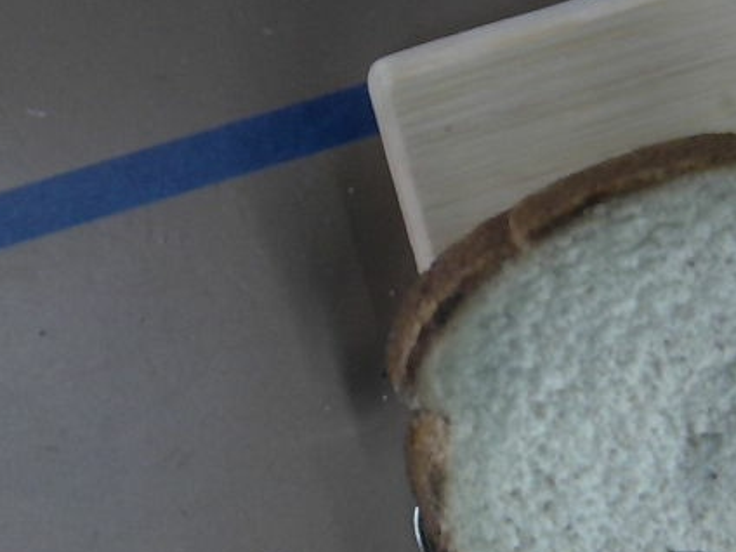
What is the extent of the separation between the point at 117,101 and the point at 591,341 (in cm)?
9.7

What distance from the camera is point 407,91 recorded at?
5.66 inches

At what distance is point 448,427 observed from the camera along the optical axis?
0.150 m

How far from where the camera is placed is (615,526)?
164 millimetres

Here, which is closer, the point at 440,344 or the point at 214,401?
the point at 440,344

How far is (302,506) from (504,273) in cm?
7.9

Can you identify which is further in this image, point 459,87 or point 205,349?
point 205,349

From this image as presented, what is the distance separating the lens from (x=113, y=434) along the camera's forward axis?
0.567ft

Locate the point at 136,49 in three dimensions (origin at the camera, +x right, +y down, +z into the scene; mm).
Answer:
(-41, -40, 148)

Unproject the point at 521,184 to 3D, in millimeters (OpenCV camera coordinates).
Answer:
(29, -17, 150)

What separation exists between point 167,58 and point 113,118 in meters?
0.015

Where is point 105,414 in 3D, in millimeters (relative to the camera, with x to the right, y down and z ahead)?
(-55, 29, 171)

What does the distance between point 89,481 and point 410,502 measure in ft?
0.233

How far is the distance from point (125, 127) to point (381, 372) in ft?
0.234

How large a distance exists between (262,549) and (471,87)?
11.4 cm

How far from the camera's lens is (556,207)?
14.0cm

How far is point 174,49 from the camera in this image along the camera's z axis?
0.148 metres

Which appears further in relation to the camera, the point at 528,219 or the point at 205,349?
the point at 205,349

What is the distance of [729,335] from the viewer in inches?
5.87

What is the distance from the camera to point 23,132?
15.1 centimetres

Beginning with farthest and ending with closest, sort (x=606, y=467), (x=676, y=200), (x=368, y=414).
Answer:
(x=368, y=414) → (x=606, y=467) → (x=676, y=200)

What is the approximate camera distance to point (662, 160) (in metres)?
0.139

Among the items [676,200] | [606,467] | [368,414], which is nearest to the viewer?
[676,200]
